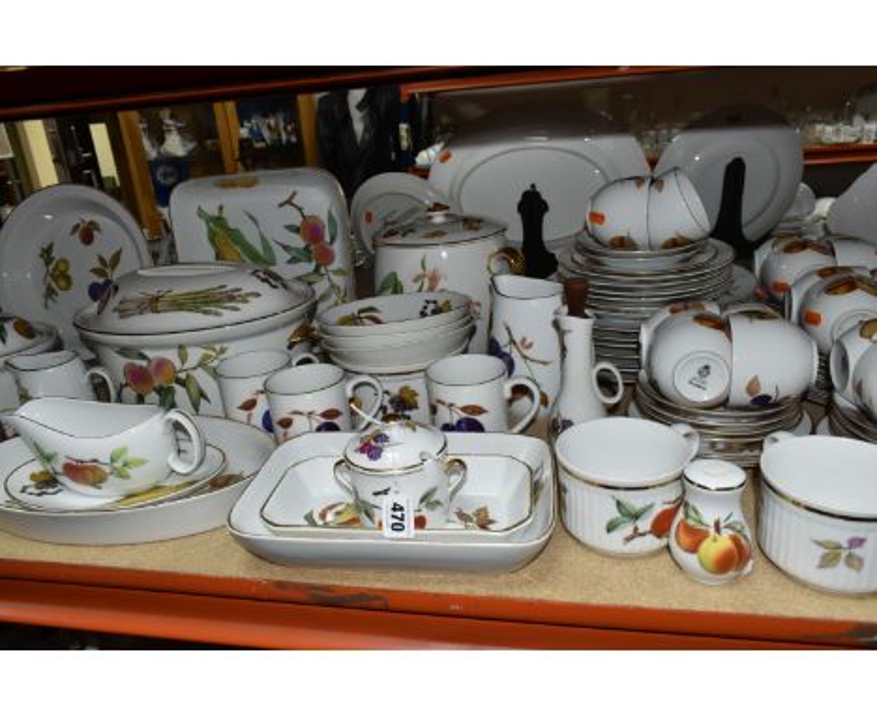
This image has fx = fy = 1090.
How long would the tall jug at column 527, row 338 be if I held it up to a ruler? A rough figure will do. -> 0.16 m
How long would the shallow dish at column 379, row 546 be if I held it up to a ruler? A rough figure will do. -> 0.26 m
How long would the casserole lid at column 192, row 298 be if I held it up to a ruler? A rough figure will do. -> 0.23 m
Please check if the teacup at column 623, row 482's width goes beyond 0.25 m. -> no
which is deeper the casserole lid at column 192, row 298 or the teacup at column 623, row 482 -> the casserole lid
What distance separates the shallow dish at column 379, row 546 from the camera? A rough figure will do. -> 0.87 m
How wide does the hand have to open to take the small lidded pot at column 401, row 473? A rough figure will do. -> 0.10 m
